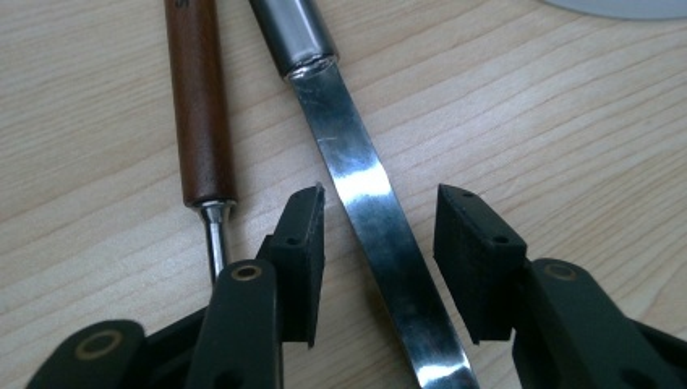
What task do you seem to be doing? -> Probably picking up a metal utensil
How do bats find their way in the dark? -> Many bats use echolocation, making calls and listening for the echoes.
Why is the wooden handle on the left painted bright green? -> It isn't green; it's reddish-brown.
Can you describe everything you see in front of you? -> Two long utensils or tools lie on a light wood-grain surface, one with a reddish-brown wooden handle and a thin metal shaft, the other shiny metal with a flat blade-like length. My black gripper fingers are open on either side of the shiny metal one. The edge of a pale grey or white object shows in the top right corner.
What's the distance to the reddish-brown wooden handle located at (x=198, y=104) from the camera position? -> 4.5 in
